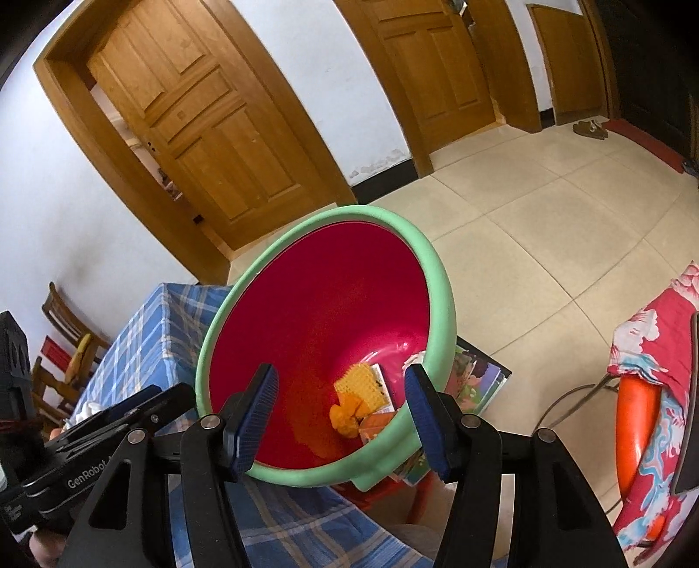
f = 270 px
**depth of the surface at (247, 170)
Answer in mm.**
1309 mm.

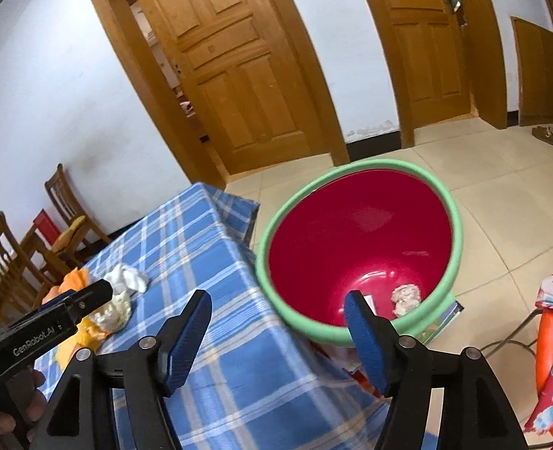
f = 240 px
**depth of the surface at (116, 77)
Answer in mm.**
977 mm.

